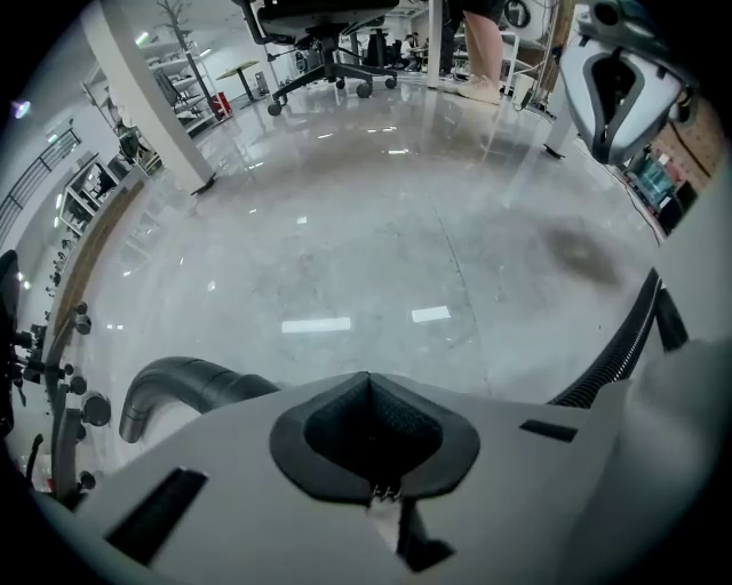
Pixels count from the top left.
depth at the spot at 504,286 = 13.6 cm
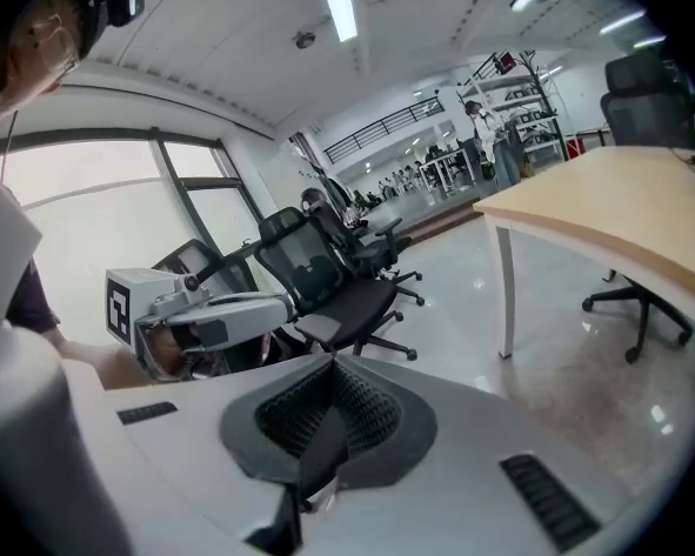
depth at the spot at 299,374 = 8.4 cm
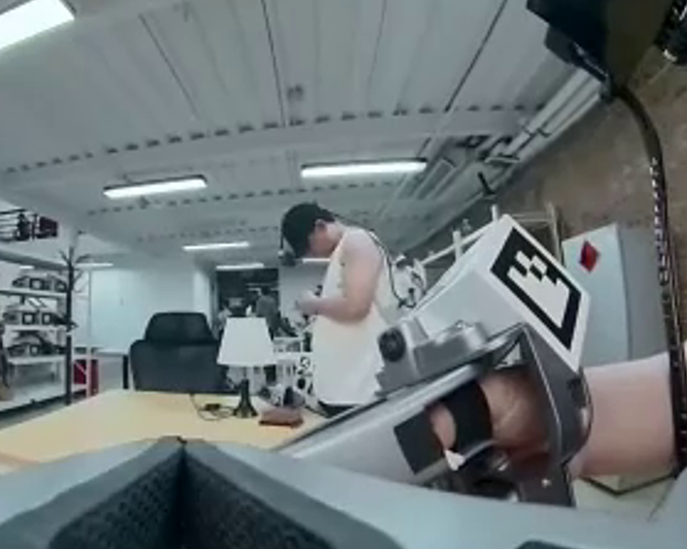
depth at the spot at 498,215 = 353.9 cm
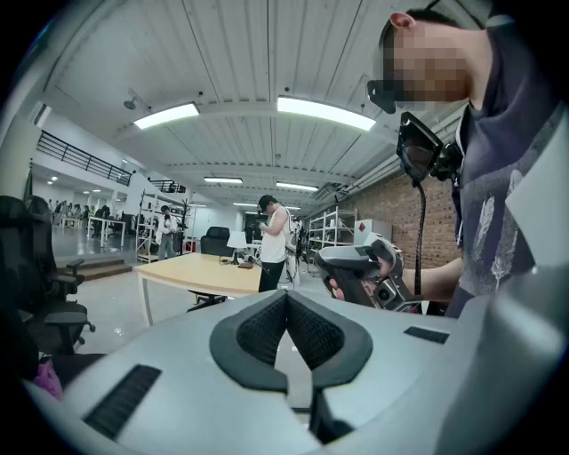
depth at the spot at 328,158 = 280.1 cm
